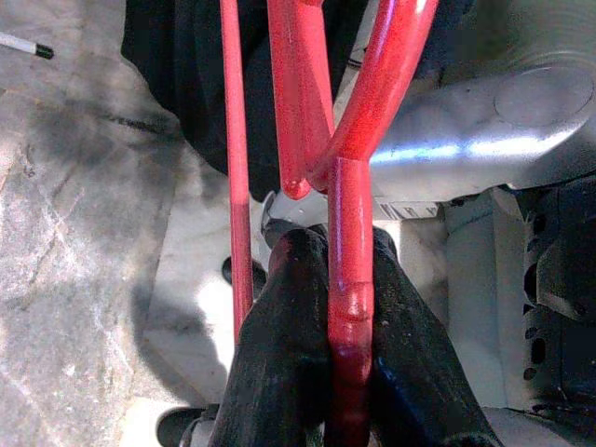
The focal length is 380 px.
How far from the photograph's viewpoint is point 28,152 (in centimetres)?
70.1

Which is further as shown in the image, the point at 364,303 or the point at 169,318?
the point at 169,318

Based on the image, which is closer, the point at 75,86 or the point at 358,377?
the point at 358,377

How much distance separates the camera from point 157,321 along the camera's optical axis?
67.0 cm

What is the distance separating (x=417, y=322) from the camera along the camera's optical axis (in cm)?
6.4

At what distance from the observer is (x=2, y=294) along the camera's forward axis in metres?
0.62

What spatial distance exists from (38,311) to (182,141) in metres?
0.41

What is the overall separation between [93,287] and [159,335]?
143mm

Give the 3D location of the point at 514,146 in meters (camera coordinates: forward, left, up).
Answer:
(0.252, -0.141, 0.052)

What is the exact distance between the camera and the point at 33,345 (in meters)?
0.61

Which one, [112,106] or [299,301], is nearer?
[299,301]

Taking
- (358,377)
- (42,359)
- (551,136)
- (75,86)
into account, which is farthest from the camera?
(75,86)

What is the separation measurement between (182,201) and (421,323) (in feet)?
2.42

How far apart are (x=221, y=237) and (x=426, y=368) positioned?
717 millimetres

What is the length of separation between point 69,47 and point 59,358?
0.63 m

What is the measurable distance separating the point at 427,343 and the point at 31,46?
0.97 meters

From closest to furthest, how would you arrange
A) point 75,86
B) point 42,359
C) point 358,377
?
1. point 358,377
2. point 42,359
3. point 75,86

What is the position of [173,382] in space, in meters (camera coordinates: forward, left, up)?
(0.649, 0.221, -0.270)

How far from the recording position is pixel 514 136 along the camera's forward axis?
25.0cm

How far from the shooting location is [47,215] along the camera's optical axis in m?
0.68

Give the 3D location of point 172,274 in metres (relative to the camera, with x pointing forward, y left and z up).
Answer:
(0.702, 0.240, -0.092)

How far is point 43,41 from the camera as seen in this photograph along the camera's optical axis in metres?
0.78

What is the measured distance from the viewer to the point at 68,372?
2.004 ft
